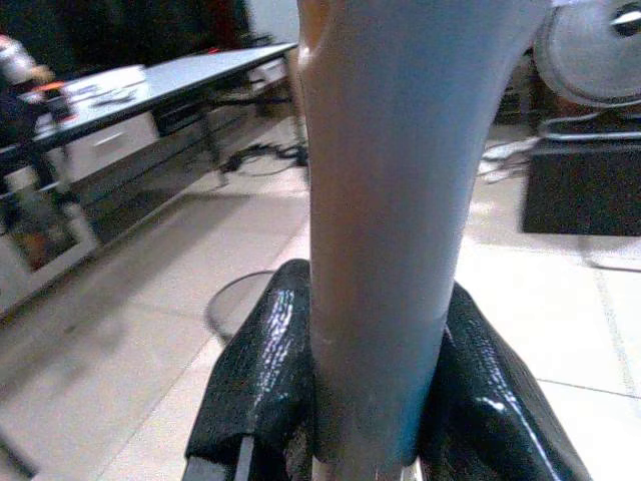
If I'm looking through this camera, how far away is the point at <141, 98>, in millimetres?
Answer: 1049 millimetres
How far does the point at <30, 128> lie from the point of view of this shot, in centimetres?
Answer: 84.7 centimetres
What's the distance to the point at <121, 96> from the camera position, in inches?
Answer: 44.4 inches
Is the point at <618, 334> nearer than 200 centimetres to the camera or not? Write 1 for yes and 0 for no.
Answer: 1
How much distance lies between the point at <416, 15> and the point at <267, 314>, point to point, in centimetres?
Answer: 4.7 centimetres
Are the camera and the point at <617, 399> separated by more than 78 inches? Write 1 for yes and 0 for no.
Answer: 0
